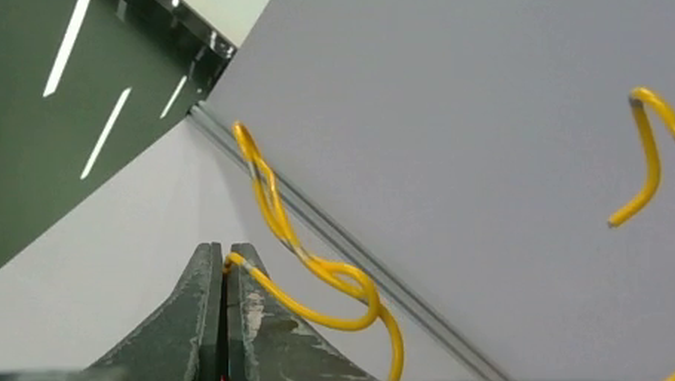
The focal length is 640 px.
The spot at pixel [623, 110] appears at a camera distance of 32 inches.
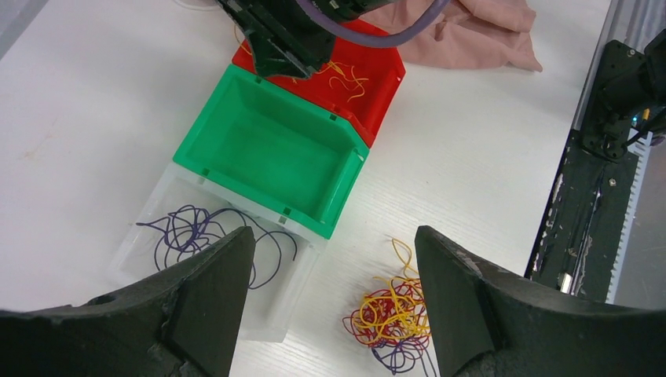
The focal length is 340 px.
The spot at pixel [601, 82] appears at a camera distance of 20 inches.
